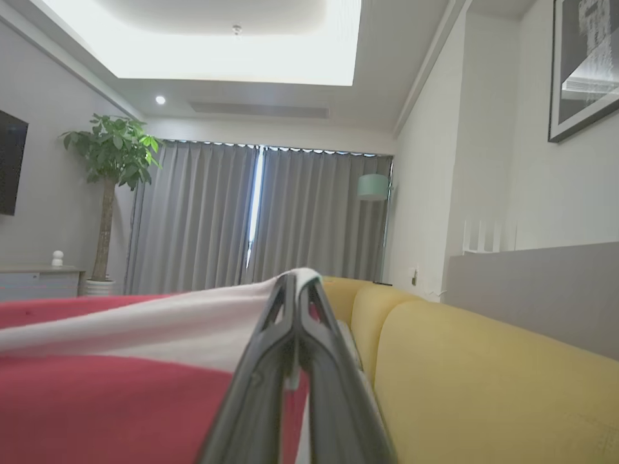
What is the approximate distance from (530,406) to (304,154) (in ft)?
11.623

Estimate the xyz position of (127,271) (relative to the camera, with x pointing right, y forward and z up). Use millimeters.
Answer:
(-2162, 3629, -468)

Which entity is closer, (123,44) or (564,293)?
(564,293)

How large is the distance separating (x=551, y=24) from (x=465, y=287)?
1210mm

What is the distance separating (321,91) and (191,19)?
4.051 feet

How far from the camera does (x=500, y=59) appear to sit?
1.696 meters

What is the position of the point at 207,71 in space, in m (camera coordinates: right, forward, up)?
(-0.921, 2.915, 1.444)

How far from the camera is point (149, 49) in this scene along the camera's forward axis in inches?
105.52

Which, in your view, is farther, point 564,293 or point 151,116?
point 151,116

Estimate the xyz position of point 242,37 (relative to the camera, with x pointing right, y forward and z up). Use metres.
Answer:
(-0.510, 2.466, 1.466)

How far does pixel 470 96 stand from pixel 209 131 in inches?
117.07

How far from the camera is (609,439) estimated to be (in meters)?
0.297

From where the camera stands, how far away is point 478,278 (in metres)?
1.265

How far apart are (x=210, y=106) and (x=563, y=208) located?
3.412 m

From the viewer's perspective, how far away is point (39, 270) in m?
2.175

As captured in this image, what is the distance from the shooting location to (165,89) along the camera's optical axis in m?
3.378

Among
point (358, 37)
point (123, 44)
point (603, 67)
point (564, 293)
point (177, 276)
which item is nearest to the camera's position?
point (564, 293)

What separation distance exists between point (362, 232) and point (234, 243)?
1.468 metres

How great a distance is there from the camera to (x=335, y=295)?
8.470ft

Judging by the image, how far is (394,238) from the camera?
2.954 metres

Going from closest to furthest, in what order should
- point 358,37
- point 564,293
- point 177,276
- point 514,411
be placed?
point 514,411 < point 564,293 < point 358,37 < point 177,276

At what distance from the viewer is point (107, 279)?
10.105 feet
